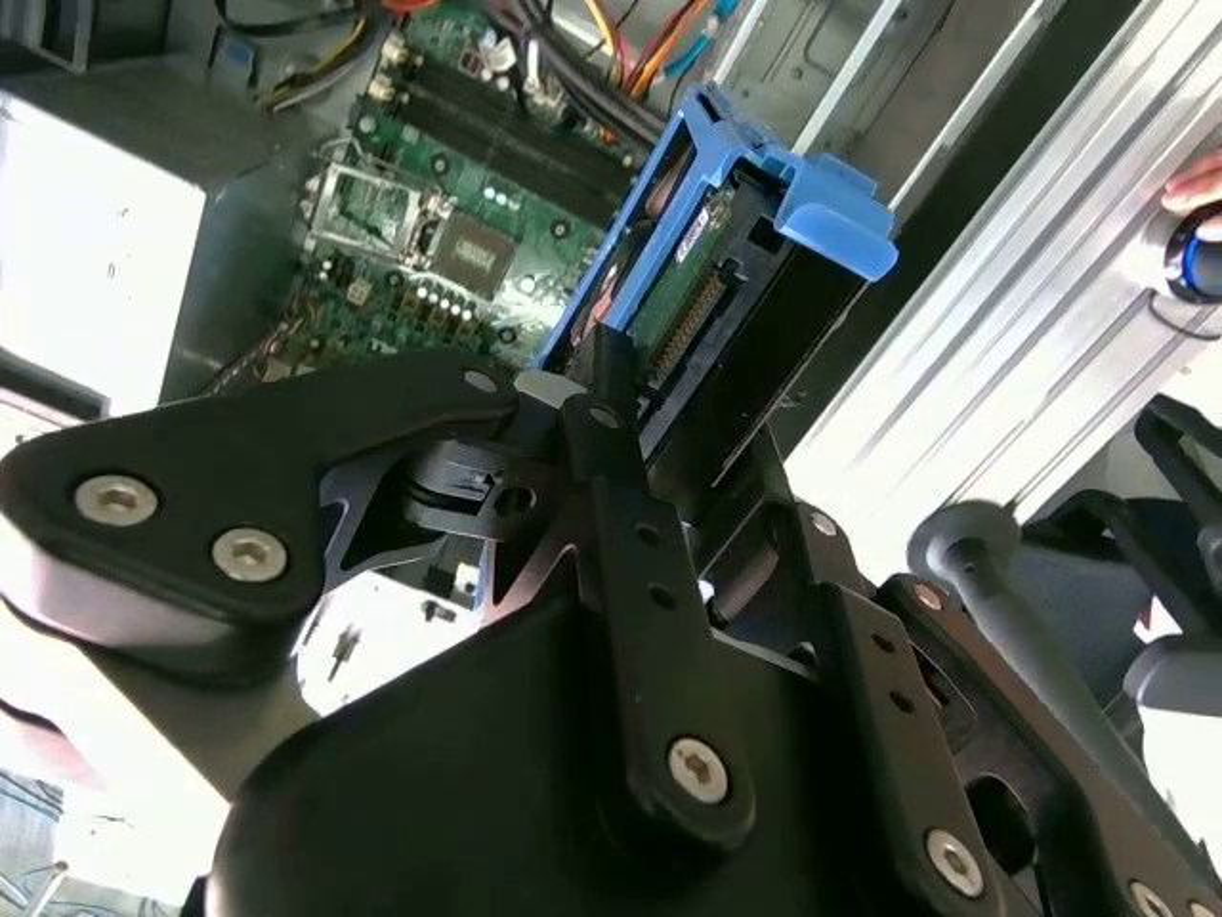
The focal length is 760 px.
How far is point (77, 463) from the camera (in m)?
0.07
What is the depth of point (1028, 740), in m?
0.10
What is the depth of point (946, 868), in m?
0.07
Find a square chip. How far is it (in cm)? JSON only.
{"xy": [472, 258], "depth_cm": 44.2}
